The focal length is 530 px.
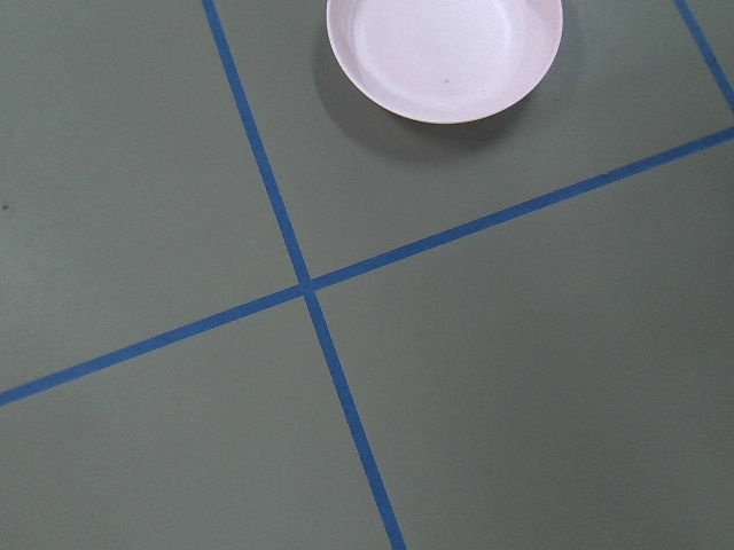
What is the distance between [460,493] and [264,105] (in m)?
0.360

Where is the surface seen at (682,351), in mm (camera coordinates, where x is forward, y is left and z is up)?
(425, -253, -59)

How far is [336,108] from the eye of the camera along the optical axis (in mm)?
467

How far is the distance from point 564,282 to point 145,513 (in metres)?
0.377

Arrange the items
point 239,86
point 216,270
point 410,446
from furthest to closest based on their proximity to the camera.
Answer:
point 239,86 → point 216,270 → point 410,446

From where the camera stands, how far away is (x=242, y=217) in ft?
1.475

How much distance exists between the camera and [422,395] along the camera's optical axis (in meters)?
0.421

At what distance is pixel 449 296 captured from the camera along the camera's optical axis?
43.5cm

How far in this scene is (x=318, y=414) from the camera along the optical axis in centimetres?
41.9

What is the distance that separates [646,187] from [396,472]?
12.37 inches

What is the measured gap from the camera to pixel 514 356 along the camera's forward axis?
1.397 ft

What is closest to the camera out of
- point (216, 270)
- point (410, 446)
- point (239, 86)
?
point (410, 446)

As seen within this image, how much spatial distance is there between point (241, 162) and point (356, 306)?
160mm

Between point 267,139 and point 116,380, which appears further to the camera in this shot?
point 267,139

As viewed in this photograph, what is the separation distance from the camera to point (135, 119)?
1.532 ft

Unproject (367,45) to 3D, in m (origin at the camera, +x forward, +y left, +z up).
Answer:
(0.472, 0.000, 0.206)

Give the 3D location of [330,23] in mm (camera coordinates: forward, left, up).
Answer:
(455, 31, 217)

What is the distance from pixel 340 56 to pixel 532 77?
163 mm

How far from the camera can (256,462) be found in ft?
1.354

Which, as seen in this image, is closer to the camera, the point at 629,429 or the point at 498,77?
the point at 629,429

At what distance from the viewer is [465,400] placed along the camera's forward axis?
42.0cm

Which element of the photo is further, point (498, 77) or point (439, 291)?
point (498, 77)

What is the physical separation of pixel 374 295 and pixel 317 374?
0.079 m
